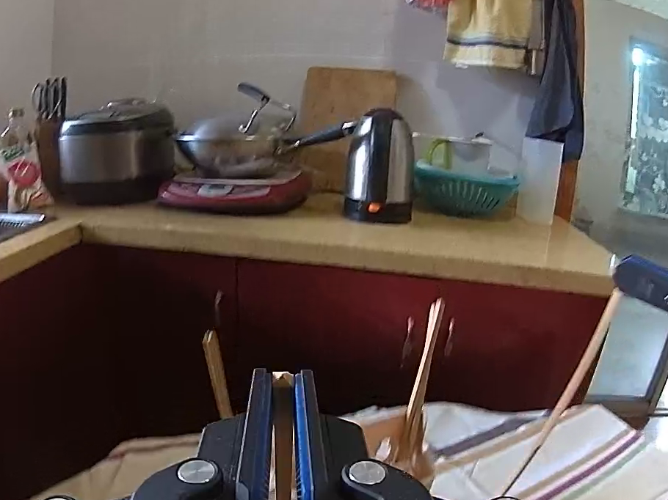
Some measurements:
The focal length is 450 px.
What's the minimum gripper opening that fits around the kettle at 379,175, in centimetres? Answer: It's about 13.4 centimetres across.
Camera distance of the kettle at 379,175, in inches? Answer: About 33.8 inches.
